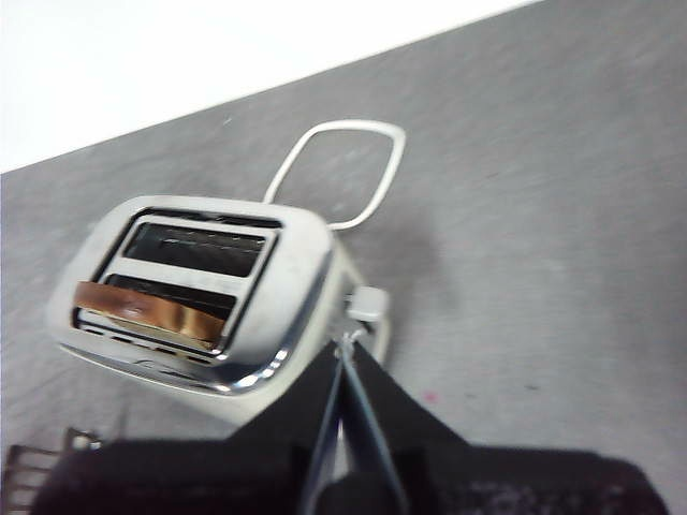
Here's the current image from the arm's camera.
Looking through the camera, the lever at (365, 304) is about 367 mm away.
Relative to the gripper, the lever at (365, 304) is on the right.
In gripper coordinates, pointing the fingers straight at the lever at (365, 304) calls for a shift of 11 mm to the right and 94 mm down.
